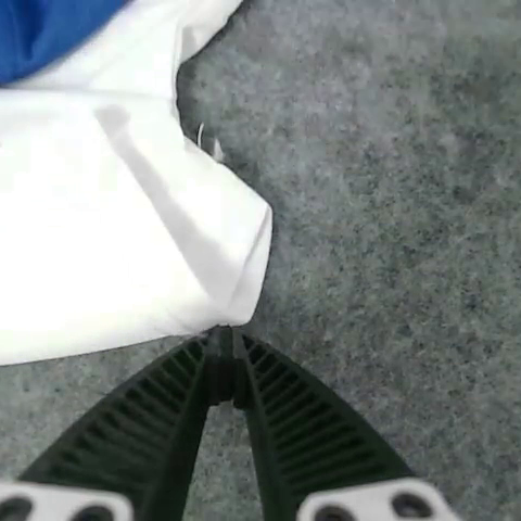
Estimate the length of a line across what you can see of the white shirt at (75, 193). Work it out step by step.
Physical span ≈ 8.2 cm
Edge pixels: (56, 61), (99, 350)
Apparent span = √((99 - 56)² + (350 - 61)²) = 292 px
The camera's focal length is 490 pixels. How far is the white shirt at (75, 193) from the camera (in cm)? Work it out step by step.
Depth = focal length · physical span / apparent span = 490 · 8.2 / 292 = 13.8 cm
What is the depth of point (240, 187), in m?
0.13
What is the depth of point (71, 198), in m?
0.13
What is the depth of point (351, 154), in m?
0.14
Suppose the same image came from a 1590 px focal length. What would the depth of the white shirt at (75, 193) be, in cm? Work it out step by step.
Depth = focal length · physical span / apparent span = 1590 · 8.2 / 292 = 44.7 cm
